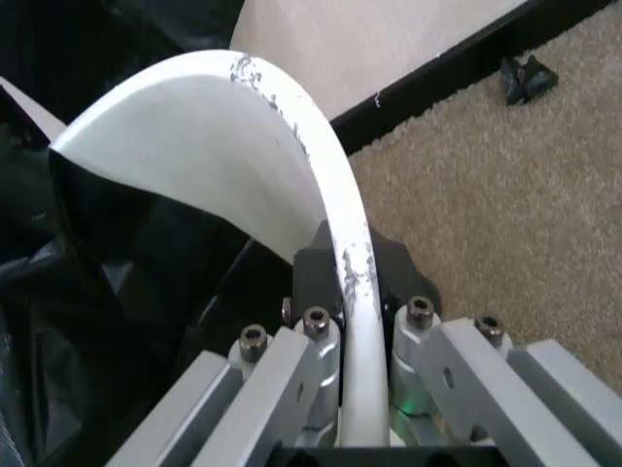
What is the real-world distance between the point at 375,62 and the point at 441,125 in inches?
4.30

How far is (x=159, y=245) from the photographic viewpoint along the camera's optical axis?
0.24 metres

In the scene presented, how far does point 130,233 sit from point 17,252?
0.06 meters

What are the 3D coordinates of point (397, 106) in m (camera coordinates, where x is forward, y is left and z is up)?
(0.408, -0.117, 0.125)

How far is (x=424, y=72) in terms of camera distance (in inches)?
15.16

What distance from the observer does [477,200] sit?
1.146 feet

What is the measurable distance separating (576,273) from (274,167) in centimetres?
29.2

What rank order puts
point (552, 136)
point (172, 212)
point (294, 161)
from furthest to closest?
1. point (552, 136)
2. point (172, 212)
3. point (294, 161)

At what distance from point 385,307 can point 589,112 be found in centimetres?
37.7

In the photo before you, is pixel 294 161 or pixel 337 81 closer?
pixel 294 161

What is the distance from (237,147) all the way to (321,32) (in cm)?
20.5

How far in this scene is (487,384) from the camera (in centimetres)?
6.4

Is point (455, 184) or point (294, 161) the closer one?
point (294, 161)

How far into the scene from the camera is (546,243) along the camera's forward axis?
0.999 ft

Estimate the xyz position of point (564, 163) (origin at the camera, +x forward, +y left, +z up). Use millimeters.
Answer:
(324, -266, 55)

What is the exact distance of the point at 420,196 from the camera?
1.252ft

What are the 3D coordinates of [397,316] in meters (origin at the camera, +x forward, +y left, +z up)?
(0.092, -0.026, -0.018)

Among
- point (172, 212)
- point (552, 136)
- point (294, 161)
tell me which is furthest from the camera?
point (552, 136)

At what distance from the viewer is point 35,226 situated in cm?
19.4

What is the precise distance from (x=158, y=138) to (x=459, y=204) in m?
0.31

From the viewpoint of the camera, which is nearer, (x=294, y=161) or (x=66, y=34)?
(x=294, y=161)

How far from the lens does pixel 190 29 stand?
0.840 feet

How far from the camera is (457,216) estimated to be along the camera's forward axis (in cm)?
35.3
